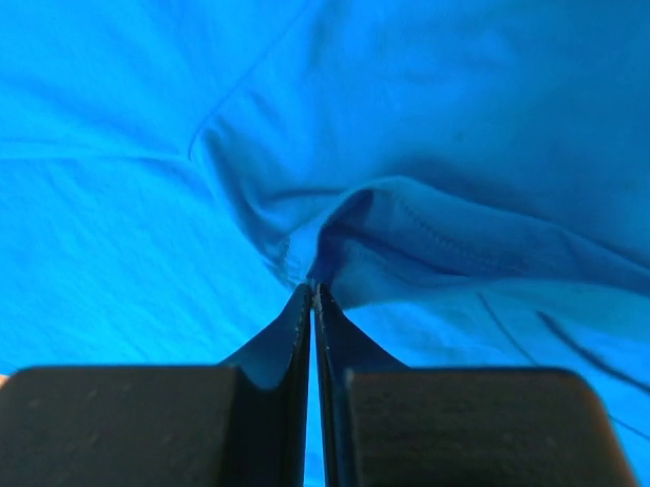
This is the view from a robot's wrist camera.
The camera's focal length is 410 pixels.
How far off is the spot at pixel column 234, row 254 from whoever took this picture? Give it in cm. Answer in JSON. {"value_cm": 19.3}
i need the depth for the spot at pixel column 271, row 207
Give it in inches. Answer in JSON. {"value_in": 6.7}
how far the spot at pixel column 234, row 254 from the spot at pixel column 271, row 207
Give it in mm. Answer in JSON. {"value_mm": 37}
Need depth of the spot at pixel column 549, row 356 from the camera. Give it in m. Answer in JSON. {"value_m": 0.151}
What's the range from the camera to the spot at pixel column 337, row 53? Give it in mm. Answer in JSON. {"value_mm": 130}
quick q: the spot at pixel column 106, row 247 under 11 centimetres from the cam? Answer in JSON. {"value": false}
